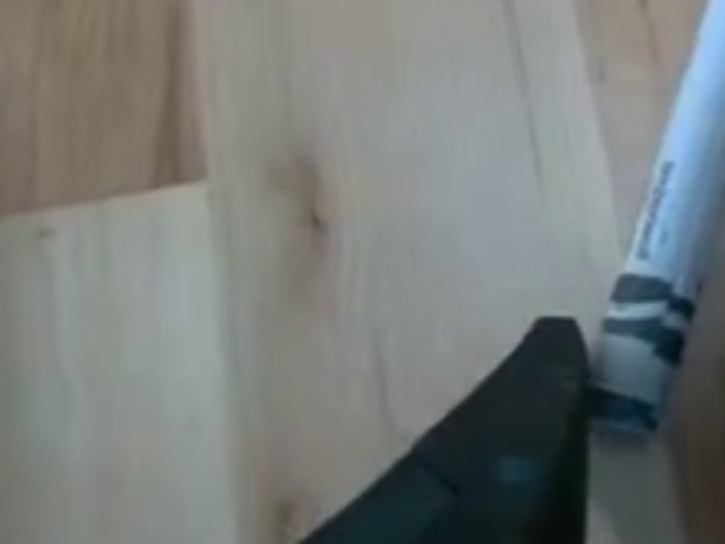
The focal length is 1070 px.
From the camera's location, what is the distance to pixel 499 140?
11.7 centimetres

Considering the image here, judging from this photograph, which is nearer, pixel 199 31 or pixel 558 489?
pixel 558 489

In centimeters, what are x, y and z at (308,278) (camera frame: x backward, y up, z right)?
(-11.8, -0.1, -0.5)

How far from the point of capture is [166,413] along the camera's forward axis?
11.8 cm

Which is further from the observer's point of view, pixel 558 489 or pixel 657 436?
pixel 657 436

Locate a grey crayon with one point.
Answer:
[720,51]

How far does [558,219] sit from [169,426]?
46mm

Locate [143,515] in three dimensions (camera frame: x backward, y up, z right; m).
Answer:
(-0.116, -0.024, -0.021)

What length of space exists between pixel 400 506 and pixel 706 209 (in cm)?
5.4

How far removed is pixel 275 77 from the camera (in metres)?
0.12

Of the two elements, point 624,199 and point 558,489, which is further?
point 624,199

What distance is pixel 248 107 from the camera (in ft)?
0.40

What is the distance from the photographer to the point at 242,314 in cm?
11.8

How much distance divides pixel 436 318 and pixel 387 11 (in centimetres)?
3.6

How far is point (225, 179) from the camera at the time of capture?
4.80 inches

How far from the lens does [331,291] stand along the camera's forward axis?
11.7cm

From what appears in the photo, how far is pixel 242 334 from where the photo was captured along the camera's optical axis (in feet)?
0.39
